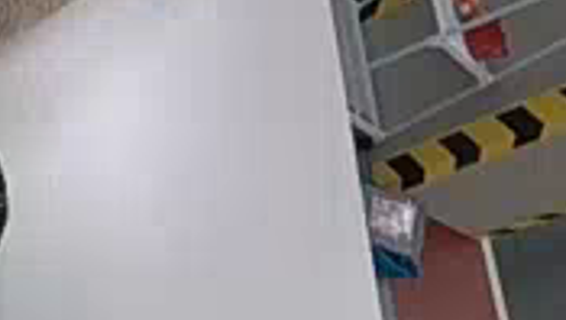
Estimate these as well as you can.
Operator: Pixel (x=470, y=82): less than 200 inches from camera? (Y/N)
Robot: Y
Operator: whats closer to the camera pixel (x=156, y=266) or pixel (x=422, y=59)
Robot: pixel (x=156, y=266)
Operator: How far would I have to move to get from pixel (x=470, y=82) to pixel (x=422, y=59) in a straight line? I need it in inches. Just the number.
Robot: 7.9
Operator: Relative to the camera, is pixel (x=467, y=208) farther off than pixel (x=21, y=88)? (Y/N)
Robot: Y
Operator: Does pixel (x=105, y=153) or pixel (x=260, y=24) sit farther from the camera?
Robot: pixel (x=260, y=24)
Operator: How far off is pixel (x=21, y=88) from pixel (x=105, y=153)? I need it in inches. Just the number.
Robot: 1.6
